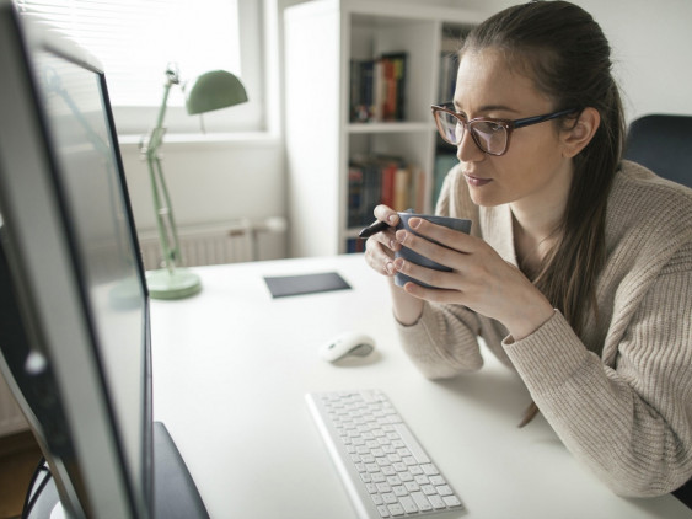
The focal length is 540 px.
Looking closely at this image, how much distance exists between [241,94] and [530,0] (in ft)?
2.22

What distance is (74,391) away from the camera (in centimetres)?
29

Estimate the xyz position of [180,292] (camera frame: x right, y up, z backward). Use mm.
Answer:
(-388, -76, -1263)

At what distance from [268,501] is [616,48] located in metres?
1.69

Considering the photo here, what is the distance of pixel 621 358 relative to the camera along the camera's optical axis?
0.76 metres

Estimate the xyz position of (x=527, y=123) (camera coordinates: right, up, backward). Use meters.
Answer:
(0.26, 0.20, -0.77)

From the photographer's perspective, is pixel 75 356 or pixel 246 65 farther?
pixel 246 65

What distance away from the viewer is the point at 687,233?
2.46ft

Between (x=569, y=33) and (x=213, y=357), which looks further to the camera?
(x=213, y=357)

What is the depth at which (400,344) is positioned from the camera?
1.07m

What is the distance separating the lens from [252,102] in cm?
235

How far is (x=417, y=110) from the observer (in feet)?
7.03

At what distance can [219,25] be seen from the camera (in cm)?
219

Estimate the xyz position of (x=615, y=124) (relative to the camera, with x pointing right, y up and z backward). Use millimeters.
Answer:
(441, 220, -867)

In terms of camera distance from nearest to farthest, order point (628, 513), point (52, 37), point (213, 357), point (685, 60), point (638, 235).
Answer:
point (52, 37)
point (628, 513)
point (638, 235)
point (213, 357)
point (685, 60)

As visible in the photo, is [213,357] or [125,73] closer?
[213,357]

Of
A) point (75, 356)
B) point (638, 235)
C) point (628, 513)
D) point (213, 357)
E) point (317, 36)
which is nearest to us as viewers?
point (75, 356)

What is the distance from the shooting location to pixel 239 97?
1.26 m

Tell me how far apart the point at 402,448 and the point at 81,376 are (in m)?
0.54

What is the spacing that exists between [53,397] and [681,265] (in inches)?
30.3

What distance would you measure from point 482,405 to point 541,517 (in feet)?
0.81

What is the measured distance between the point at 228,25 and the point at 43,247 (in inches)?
86.0

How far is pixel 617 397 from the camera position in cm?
69
